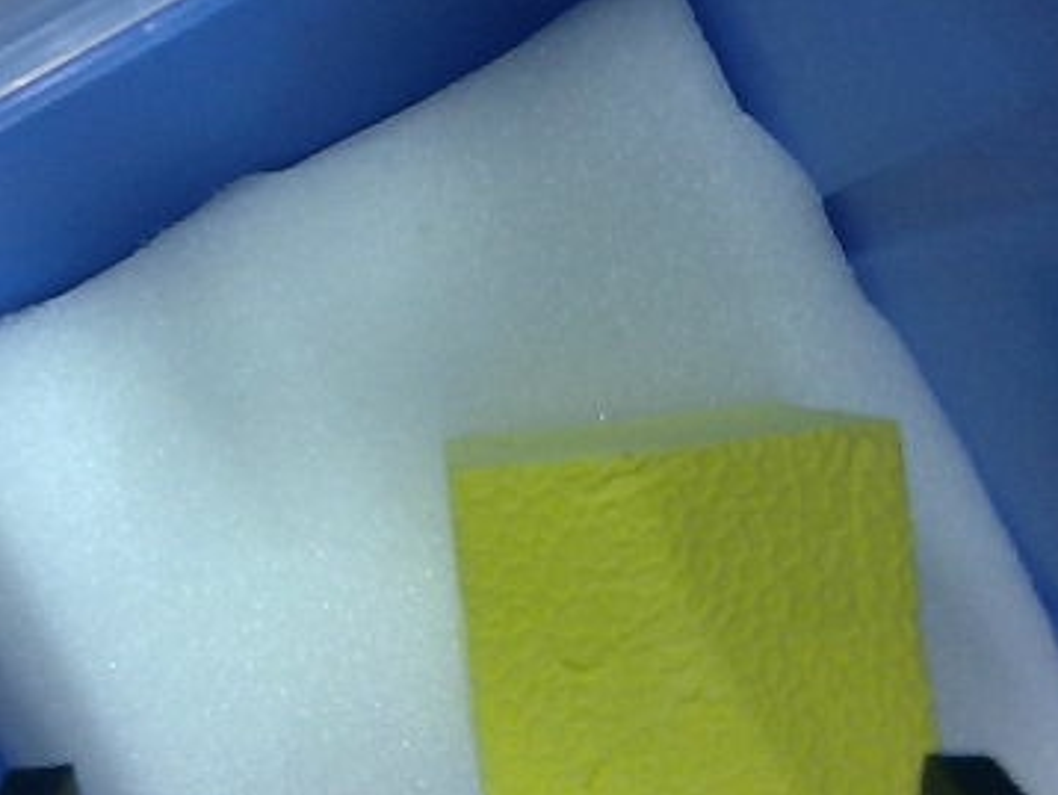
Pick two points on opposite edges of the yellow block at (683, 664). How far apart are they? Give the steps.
True span ≈ 5.7 cm
Edge pixels: (471, 688), (920, 638)
Apparent span = sqrt((920 - 471)^2 + (688 - 638)^2) = 452 px
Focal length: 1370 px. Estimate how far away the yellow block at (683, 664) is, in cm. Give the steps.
Depth = focal length * true span / apparent span = 1370 * 5.7 / 452 = 17.3 cm
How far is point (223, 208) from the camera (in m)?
0.241
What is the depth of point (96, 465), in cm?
23.7
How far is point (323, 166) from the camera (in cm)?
24.1
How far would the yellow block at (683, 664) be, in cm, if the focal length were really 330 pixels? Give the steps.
Depth = focal length * true span / apparent span = 330 * 5.7 / 452 = 4.2 cm
